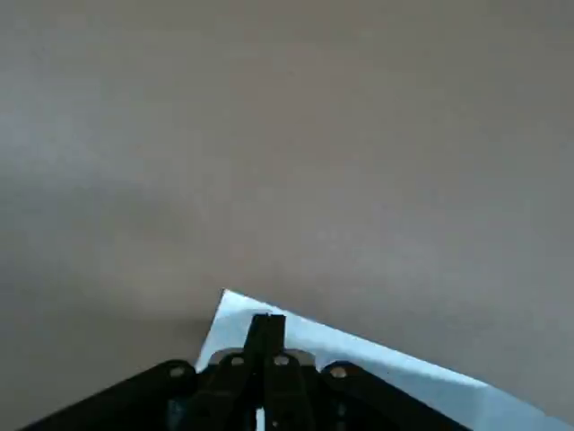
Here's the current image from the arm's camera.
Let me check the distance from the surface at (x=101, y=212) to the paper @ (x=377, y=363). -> 145 mm.
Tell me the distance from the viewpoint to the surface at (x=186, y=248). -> 157 mm.
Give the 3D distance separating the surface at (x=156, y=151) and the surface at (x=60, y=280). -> 69 mm.
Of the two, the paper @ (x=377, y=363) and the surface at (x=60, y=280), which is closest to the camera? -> The surface at (x=60, y=280).
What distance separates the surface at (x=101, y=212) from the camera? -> 151 mm.
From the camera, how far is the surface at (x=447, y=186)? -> 184 mm.
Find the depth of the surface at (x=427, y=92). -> 185 mm.
